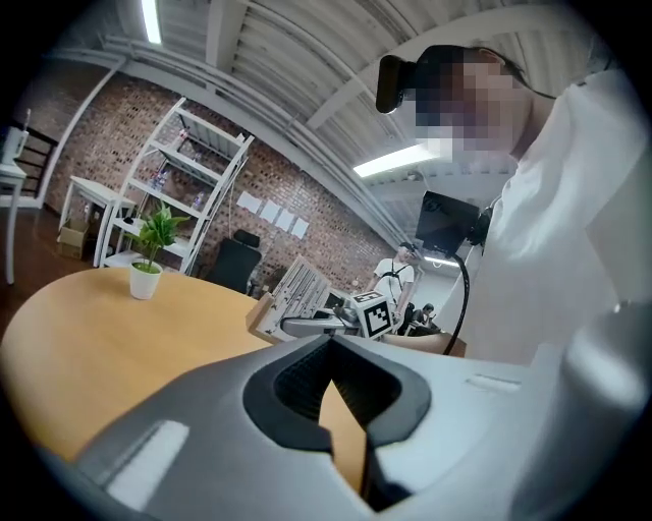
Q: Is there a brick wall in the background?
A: Yes, there is a brick wall in the background.
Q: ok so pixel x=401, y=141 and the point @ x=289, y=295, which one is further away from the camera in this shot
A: pixel x=401, y=141
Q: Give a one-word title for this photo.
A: Workshop
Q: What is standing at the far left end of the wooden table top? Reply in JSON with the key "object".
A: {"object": "potted plant"}
